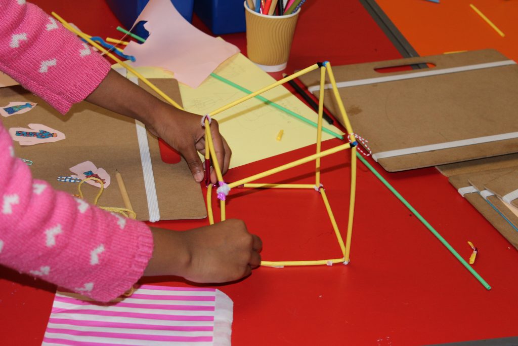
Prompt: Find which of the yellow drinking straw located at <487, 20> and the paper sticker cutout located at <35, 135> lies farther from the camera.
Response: the yellow drinking straw

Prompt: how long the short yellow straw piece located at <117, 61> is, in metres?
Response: 0.195 m

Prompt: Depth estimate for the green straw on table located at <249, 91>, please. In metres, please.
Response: 0.967 m

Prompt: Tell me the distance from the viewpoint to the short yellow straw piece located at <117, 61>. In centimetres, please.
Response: 97.9 cm

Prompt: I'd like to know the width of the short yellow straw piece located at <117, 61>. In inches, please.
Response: 0.2 in

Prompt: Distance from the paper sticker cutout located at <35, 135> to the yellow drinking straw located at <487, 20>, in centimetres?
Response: 66.1 cm

